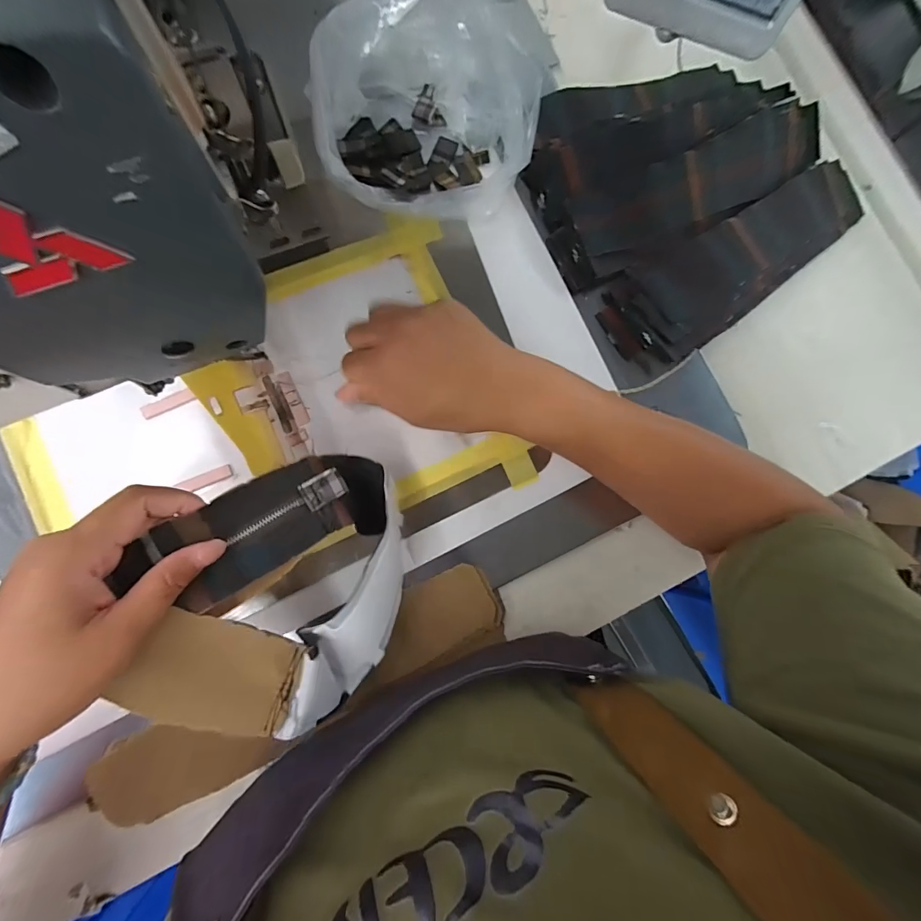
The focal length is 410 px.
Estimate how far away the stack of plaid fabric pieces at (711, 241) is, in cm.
39.1
